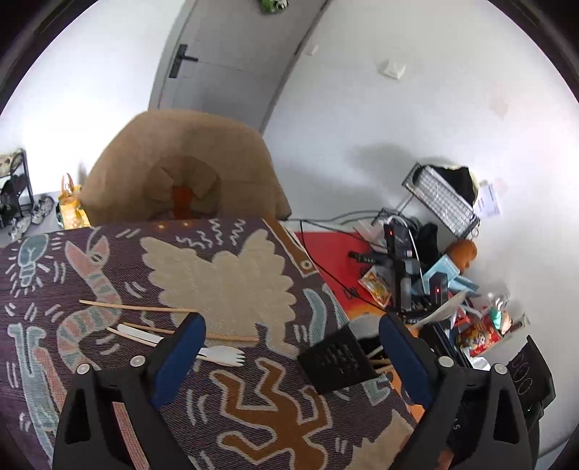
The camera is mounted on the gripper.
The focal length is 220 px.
Of the spot at (261, 392) and the spot at (355, 78), the one farther from the camera is the spot at (355, 78).
The distance from the spot at (411, 94) to the spot at (261, 392) is 1041 millimetres.
From the viewpoint of this photo, the spot at (402, 366) is 79 millimetres away.
In this image, the depth of the spot at (443, 295) is roughly 389 millimetres.
The distance between the lens and the spot at (411, 94) is 628 millimetres.
From where the picture was taken, the spot at (306, 158) is about 1167 millimetres away.
